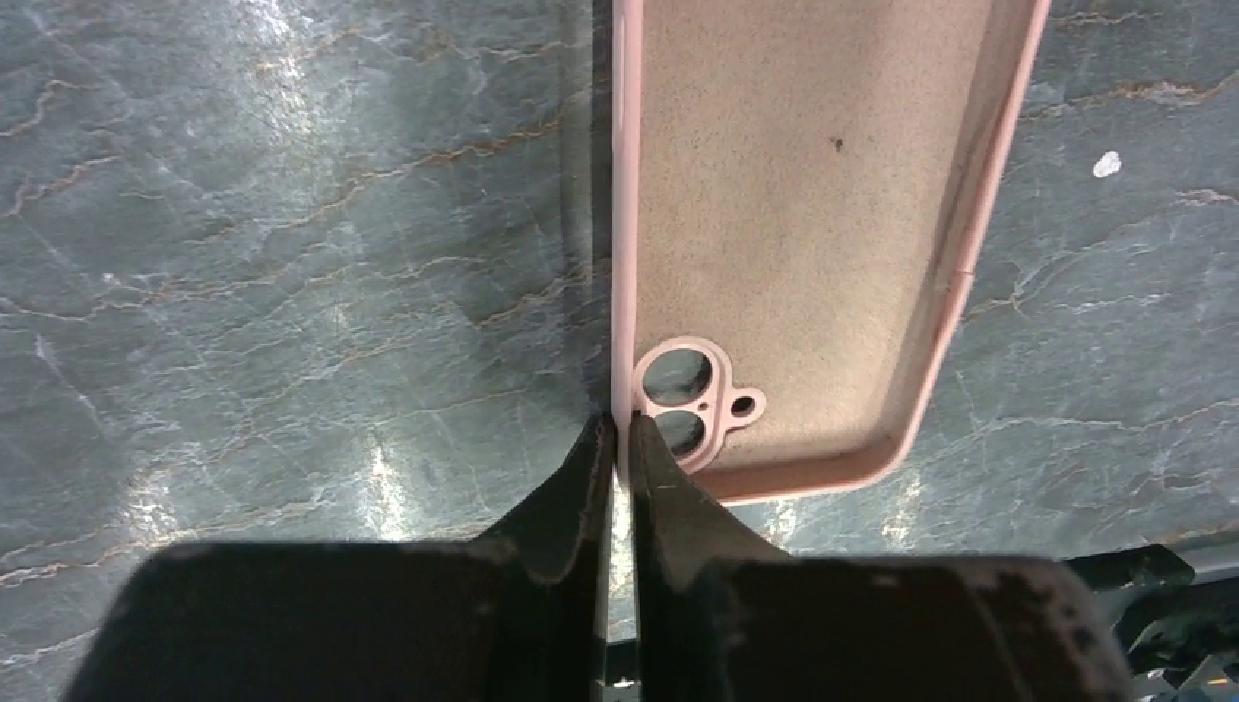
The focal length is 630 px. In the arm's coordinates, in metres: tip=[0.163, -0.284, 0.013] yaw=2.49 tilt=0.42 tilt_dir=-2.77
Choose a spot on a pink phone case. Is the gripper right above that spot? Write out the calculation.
Pink phone case: at (818, 205)
Spot straight below the gripper: (616, 418)
Gap right in the image ≈ 0.044 m
Gap up in the image ≈ 0.051 m
Image right, in the arm's axes = (cos(yaw), sin(yaw)) = (cos(2.49), sin(2.49)) = (-0.795, 0.606)
Image up, in the arm's axes = (-sin(yaw), cos(yaw)) = (-0.606, -0.795)
Move = gap right × image right + gap up × image up = 0.044 × (-0.795, 0.606) + 0.051 × (-0.606, -0.795) = (-0.066, -0.014) m
Target = tip + move = (0.163, -0.284) + (-0.066, -0.014) = (0.097, -0.298) m
Distance to move = √((-0.066)² + (-0.014)²) = 0.067 m
Lined up (within 0.02 m)? 0.067 ≥ 0.02, so no
